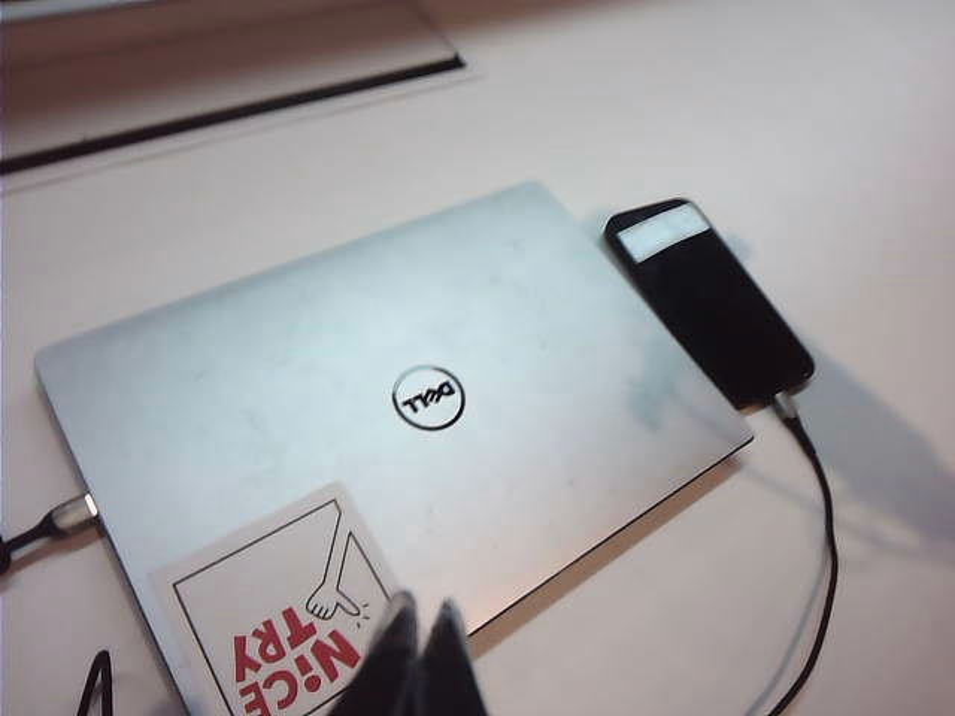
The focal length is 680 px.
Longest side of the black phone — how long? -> About 16.2 cm
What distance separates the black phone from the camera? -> About 46.7 cm
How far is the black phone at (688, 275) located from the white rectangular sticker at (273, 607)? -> About 33.2 cm
